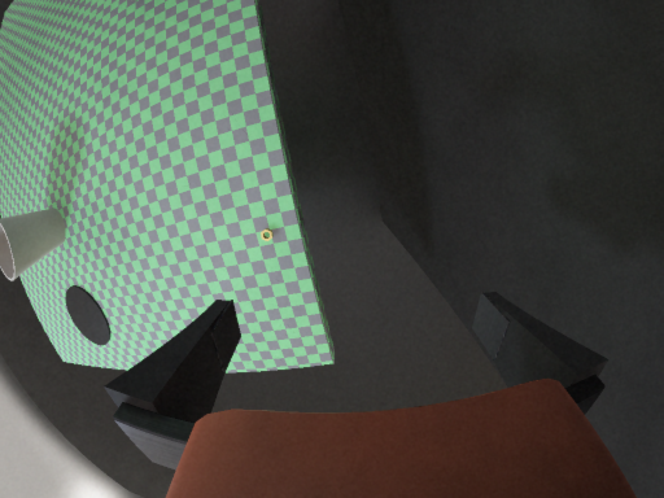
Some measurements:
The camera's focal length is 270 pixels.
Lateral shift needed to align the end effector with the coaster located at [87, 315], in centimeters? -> Left 36.6 cm
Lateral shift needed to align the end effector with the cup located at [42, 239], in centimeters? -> Left 35.4 cm
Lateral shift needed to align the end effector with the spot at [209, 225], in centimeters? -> Left 12.5 cm
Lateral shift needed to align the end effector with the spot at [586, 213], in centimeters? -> Right 13.0 cm
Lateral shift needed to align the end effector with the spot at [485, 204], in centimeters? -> Right 13.2 cm
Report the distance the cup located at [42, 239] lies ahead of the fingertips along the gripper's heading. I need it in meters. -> ~0.089 m
